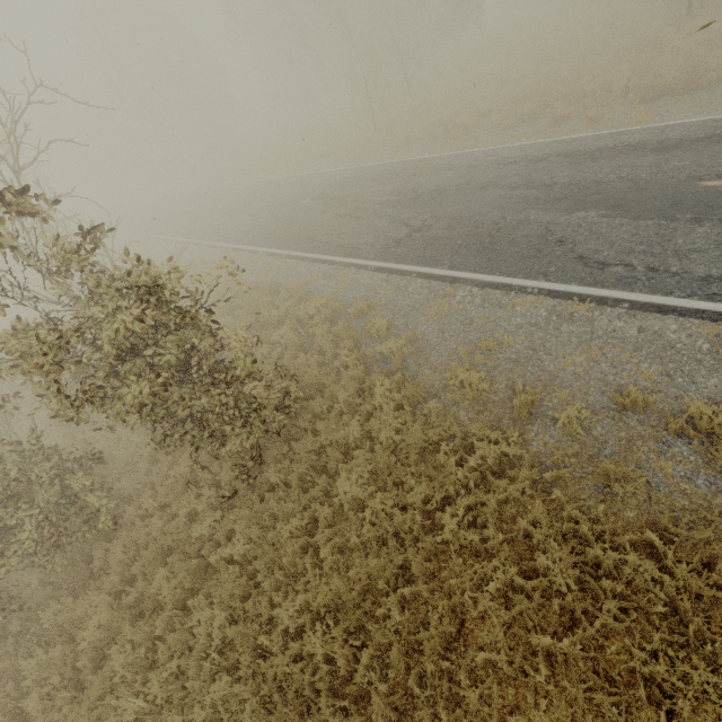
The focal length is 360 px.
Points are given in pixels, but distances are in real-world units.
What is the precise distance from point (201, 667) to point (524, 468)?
18.7 ft

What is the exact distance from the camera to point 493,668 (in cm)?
427

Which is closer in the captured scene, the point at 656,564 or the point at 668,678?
the point at 668,678

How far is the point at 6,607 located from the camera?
21.7 ft

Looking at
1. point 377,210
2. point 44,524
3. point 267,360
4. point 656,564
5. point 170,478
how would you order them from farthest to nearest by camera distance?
point 377,210 > point 267,360 > point 170,478 > point 44,524 > point 656,564

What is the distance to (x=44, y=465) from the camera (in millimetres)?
6887

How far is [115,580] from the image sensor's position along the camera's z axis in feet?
22.6

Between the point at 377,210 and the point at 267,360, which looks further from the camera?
the point at 377,210

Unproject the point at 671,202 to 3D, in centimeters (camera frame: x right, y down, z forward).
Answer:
(665, -339, 772)

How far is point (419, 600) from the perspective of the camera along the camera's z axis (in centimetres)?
503

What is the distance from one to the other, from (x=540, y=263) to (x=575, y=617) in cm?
669

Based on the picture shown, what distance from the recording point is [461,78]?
22.1 m

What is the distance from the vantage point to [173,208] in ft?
101

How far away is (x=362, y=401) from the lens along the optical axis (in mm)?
7516

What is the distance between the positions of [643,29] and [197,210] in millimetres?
26381

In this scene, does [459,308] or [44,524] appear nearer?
[44,524]

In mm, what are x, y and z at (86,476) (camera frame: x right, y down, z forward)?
(-5484, 2309, 7207)

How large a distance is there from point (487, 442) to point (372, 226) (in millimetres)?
9400

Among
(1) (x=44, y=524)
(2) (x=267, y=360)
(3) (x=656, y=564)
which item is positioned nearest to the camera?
(3) (x=656, y=564)

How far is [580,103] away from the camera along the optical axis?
1313cm
